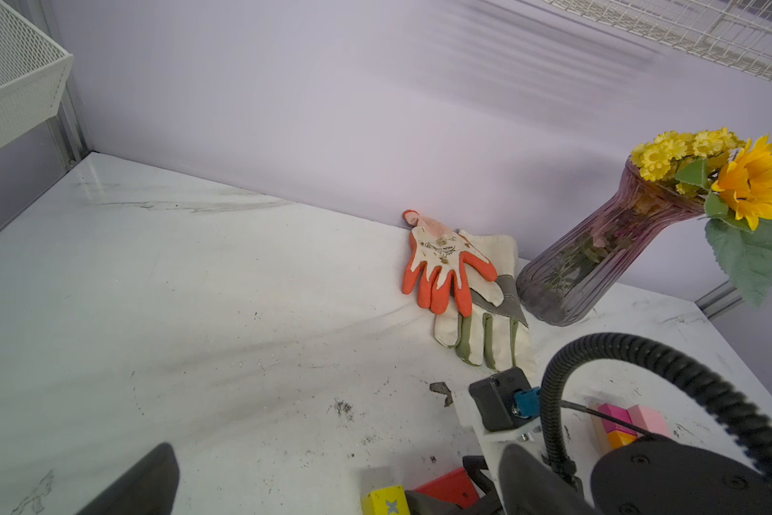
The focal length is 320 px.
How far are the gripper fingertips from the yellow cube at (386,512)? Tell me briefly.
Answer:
The Euclidean distance from the gripper fingertips to the yellow cube at (386,512) is 20.2 centimetres.
